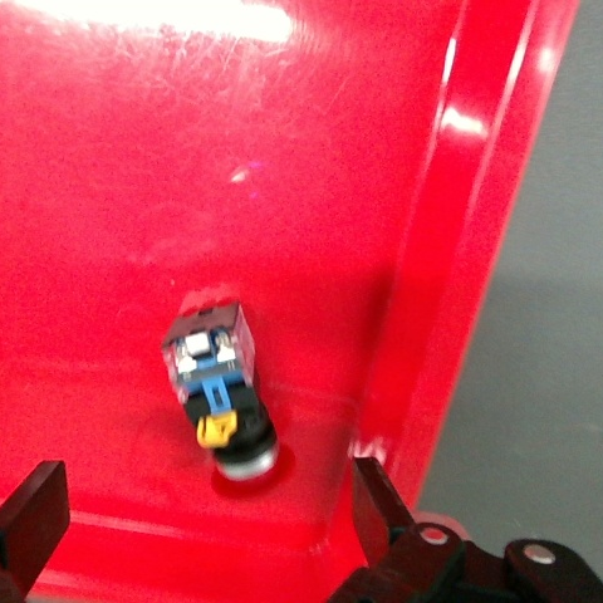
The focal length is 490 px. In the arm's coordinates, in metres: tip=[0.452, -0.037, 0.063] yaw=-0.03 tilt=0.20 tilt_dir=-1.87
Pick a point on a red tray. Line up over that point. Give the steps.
Red tray: at (88, 225)
Going straight down, the gripper lands at: (218, 450)
Gap right in the image ≈ -0.055 m
Gap up in the image ≈ 0.082 m
Image right, in the arm's axes = (cos(yaw), sin(yaw)) = (cos(-0.03), sin(-0.03)) = (1.000, -0.030)
Image up, in the arm's axes = (-sin(yaw), cos(yaw)) = (0.030, 1.000)
Move = gap right × image right + gap up × image up = -0.055 × (1.000, -0.030) + 0.082 × (0.030, 1.000) = (-0.053, 0.084) m
New position = tip + move = (0.452, -0.037) + (-0.053, 0.084) = (0.399, 0.047) m
Length of the move = √((-0.053)² + 0.084²) = 0.099 m
Lined up to begin with (within 0.02 m)? 0.099 ≥ 0.02, so no
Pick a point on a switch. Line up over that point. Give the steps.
Switch: at (214, 376)
Going straight down, the gripper lands at: (218, 450)
Gap right in the image ≈ -0.002 m
Gap up in the image ≈ 0.029 m
Image right, in the arm's axes = (cos(yaw), sin(yaw)) = (cos(-0.03), sin(-0.03)) = (1.000, -0.030)
Image up, in the arm's axes = (-sin(yaw), cos(yaw)) = (0.030, 1.000)
Move = gap right × image right + gap up × image up = -0.002 × (1.000, -0.030) + 0.029 × (0.030, 1.000) = (-0.001, 0.029) m
New position = tip + move = (0.452, -0.037) + (-0.001, 0.029) = (0.451, -0.008) m
Length of the move = √((-0.001)² + 0.029²) = 0.029 m
Lined up to begin with (within 0.02 m)? 0.029 ≥ 0.02, so no
